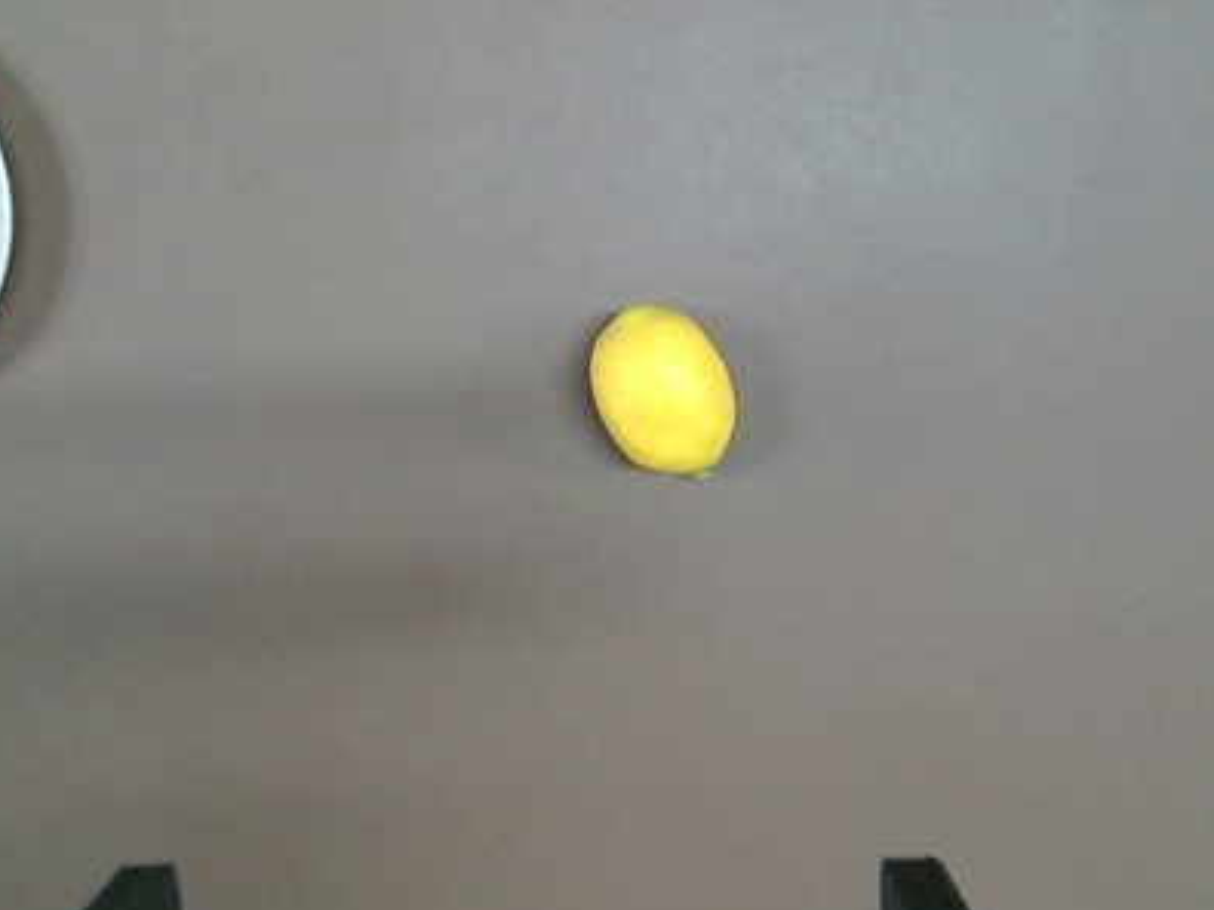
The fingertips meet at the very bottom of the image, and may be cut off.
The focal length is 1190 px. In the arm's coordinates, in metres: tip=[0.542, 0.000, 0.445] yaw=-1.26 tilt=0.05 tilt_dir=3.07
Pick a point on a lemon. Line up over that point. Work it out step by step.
Lemon: pixel (662, 391)
Going straight down, the gripper lands at: (599, 420)
Offset right in the image ~ 0.030 m
Offset up in the image ~ 0.020 m
Image right, in the arm's axes = (cos(yaw), sin(yaw)) = (cos(-1.26), sin(-1.26)) = (0.306, -0.952)
Image up, in the arm's axes = (-sin(yaw), cos(yaw)) = (0.952, 0.306)
Move = offset right * image right + offset up * image up = 0.030 * (0.306, -0.952) + 0.020 * (0.952, 0.306) = (0.028, -0.022) m
New position = tip + move = (0.542, 0.000) + (0.028, -0.022) = (0.570, -0.022) m
Distance to move = sqrt(0.028**2 + (-0.022)**2) = 0.036 m
Already lined up (within 0.02 m)? 0.036 >= 0.02, so no
